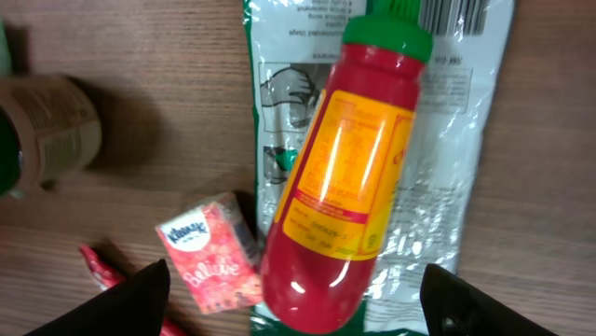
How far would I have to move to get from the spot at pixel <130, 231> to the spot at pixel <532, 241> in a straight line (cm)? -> around 28.1 centimeters
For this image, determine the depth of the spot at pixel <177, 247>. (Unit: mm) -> around 196 millimeters
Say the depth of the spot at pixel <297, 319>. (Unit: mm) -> around 126 millimeters
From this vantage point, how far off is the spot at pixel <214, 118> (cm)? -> around 19.6 centimeters
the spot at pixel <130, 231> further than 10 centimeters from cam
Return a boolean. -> true
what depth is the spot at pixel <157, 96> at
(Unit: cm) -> around 19.8 centimeters
